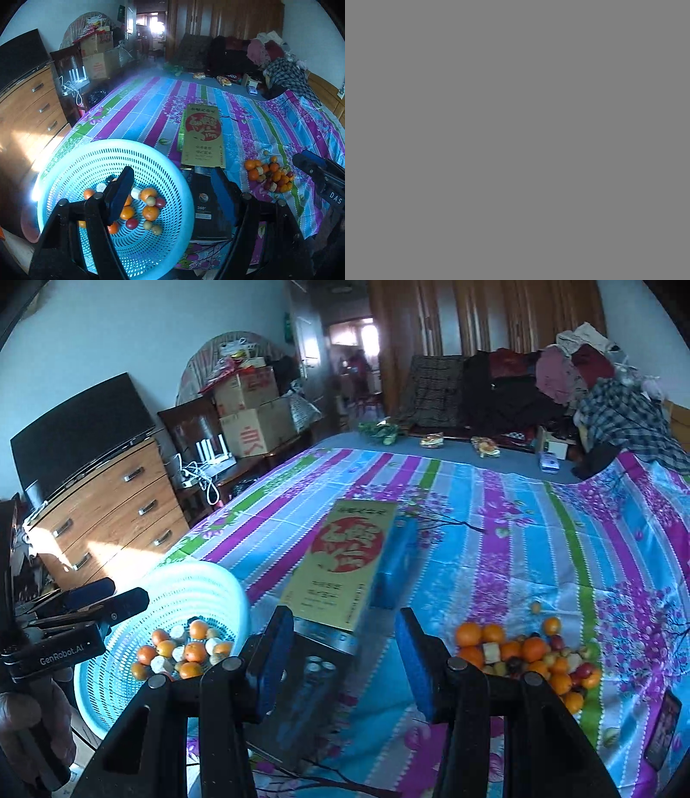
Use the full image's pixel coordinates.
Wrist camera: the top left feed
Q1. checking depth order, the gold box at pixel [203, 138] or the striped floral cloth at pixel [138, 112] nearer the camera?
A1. gold box

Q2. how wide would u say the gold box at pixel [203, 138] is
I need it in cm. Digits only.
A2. 13.8

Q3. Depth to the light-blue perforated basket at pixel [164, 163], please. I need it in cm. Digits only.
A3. 29.3

